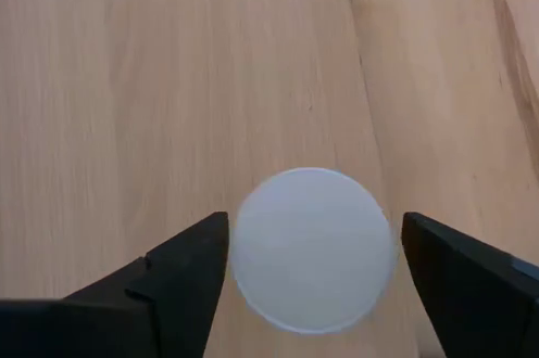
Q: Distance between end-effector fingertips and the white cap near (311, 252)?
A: Around 1.5 centimeters
